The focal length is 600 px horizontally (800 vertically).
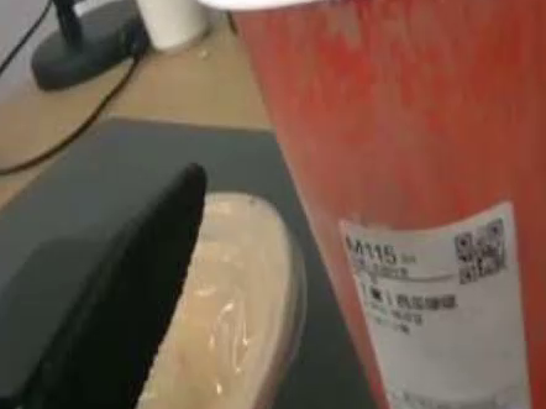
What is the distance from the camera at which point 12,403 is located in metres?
0.080

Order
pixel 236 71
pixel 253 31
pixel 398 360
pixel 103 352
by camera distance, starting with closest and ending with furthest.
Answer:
pixel 103 352 → pixel 253 31 → pixel 398 360 → pixel 236 71

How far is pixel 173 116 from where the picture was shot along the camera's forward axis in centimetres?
56.9

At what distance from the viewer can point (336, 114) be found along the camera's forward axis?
11.3cm

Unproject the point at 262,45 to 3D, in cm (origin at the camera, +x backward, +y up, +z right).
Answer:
(-11.8, 2.3, -0.2)

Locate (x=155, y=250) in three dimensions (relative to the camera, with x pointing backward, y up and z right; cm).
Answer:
(-10.8, -0.5, -1.9)

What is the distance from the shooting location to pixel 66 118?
66.7 cm

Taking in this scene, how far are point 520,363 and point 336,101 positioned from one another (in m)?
0.071

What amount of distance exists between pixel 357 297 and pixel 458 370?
0.090 feet

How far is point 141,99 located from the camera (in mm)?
624

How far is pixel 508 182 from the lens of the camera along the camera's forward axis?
0.118 m

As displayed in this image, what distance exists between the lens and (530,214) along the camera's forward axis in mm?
124

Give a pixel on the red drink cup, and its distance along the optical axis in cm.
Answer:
[420, 164], 11.5 cm

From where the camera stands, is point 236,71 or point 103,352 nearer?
point 103,352

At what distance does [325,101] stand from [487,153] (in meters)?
0.033

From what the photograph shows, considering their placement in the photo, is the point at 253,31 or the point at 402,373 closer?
the point at 253,31

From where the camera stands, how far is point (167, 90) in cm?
61.7

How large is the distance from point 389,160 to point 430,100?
0.044 ft
